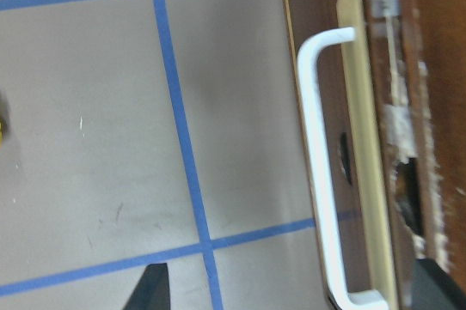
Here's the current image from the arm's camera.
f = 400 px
the 3d offset from hand to the metal handle in hand frame
[centimetres] No need to be exact.
5 centimeters right, 5 centimeters down and 7 centimeters forward to get there.
